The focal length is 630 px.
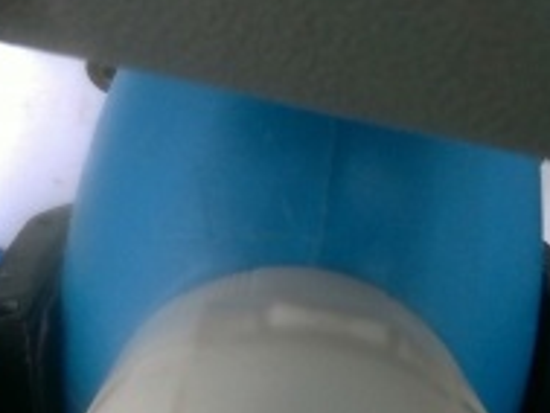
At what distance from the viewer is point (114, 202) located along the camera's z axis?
3.06 inches

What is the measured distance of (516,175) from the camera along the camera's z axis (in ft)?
0.286

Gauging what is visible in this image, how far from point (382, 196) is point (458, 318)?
1.7 cm

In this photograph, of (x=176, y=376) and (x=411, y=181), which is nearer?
(x=176, y=376)

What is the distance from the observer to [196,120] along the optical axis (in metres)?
0.078

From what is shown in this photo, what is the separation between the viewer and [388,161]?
0.258ft

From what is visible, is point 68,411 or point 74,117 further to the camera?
point 74,117

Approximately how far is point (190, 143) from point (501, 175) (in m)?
0.040

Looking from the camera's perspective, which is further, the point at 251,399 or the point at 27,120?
the point at 27,120

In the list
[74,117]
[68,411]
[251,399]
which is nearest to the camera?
[251,399]

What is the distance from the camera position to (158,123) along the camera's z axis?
0.079 m

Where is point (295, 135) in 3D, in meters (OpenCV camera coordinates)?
(0.002, -0.009, 0.077)

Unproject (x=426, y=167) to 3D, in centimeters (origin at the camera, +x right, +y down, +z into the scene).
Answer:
(1.8, -0.5, 8.0)

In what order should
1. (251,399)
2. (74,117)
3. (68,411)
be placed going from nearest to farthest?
(251,399)
(68,411)
(74,117)

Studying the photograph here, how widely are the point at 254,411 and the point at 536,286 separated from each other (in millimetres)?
49

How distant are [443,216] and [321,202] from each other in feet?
0.051

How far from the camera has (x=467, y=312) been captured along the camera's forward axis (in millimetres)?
78

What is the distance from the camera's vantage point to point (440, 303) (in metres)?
0.076

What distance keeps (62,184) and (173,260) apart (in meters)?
0.309

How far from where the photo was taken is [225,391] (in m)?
0.055

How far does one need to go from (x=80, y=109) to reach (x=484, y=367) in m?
0.310

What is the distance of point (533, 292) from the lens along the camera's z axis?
86 millimetres

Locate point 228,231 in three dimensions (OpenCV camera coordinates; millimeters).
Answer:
(-6, 3, 73)
